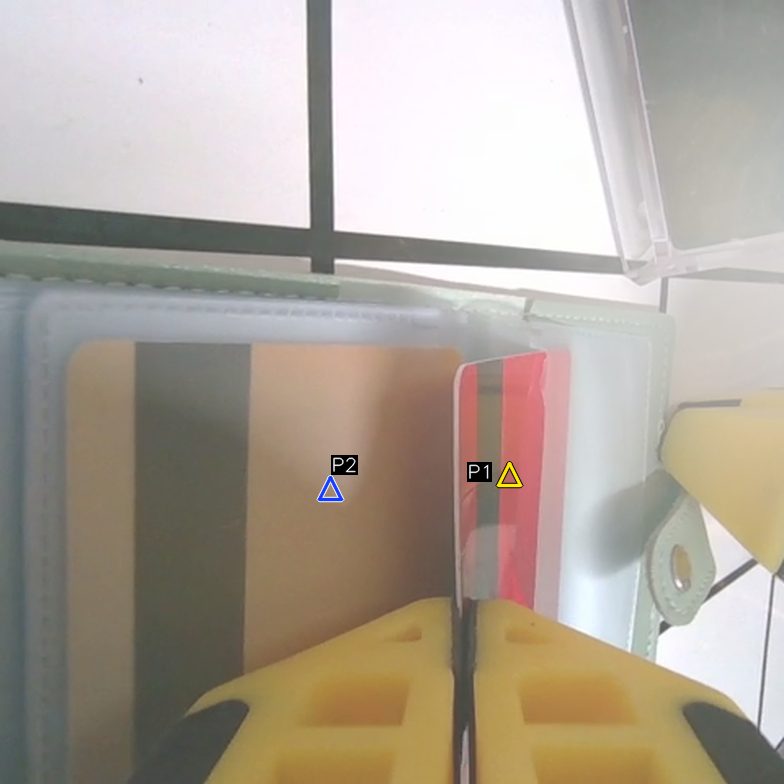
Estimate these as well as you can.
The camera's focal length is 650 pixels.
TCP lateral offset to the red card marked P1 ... 0.8 cm right
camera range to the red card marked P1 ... 11.1 cm
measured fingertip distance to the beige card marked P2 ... 2.9 cm
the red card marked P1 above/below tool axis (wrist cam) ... 1.1 cm up
